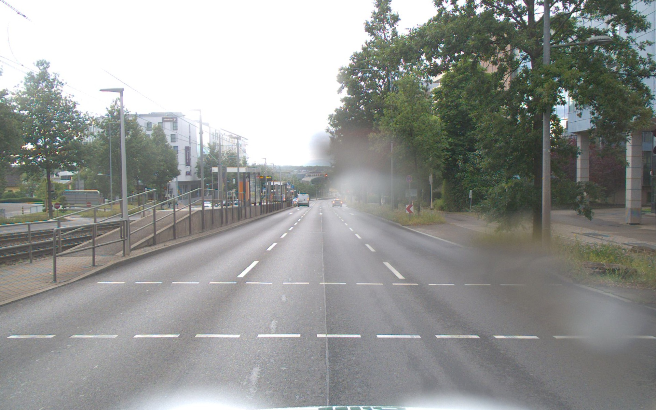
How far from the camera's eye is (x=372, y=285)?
405 inches

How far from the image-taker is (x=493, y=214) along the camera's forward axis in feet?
55.7

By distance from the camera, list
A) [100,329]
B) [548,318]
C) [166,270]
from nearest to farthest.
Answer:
[100,329] < [548,318] < [166,270]

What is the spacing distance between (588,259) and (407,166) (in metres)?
24.8

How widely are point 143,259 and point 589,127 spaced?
1267cm

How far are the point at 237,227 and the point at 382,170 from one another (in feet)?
65.4

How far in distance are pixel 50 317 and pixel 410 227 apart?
25234 millimetres

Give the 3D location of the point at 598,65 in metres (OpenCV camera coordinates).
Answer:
(6.73, -3.31, 14.03)

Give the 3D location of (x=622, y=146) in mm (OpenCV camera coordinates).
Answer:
(7484, -1358, 14272)

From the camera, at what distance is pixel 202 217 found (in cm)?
2441

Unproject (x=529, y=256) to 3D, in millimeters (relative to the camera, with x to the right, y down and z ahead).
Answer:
(4877, 1285, 13721)

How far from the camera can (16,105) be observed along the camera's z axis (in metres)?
44.0

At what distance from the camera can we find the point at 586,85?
45.0 ft

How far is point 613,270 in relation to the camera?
11078 mm

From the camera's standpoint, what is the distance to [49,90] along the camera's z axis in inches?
2096

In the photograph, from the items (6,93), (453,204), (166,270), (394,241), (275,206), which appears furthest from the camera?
(275,206)

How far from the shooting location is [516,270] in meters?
12.7

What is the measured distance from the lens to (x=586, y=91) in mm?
13658

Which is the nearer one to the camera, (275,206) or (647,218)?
(647,218)

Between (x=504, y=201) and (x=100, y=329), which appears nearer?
(x=100, y=329)

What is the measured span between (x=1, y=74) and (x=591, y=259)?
141 ft

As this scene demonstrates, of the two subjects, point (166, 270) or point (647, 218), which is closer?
point (166, 270)

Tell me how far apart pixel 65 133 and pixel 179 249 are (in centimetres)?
3903
